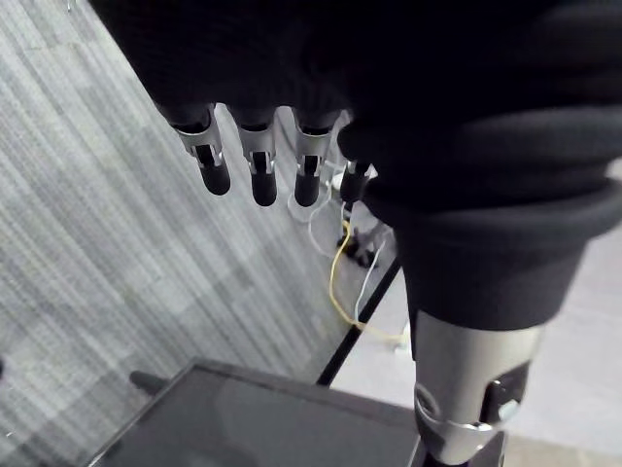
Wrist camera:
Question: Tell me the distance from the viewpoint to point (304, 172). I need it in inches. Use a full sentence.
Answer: The distance from the camera to point (304, 172) is 6.6 inches.

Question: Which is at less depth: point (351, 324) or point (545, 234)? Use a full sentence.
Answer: Of point (351, 324) and point (545, 234), the one in front from the camera's view is point (545, 234).

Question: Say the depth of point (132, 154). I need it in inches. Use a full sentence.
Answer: The photo places point (132, 154) at a depth of 24.7 inches.

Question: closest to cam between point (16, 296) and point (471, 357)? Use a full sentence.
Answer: Of point (16, 296) and point (471, 357), nearest the camera position is point (471, 357).

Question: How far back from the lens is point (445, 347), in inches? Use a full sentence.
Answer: The range from the camera to point (445, 347) is 2.5 inches.

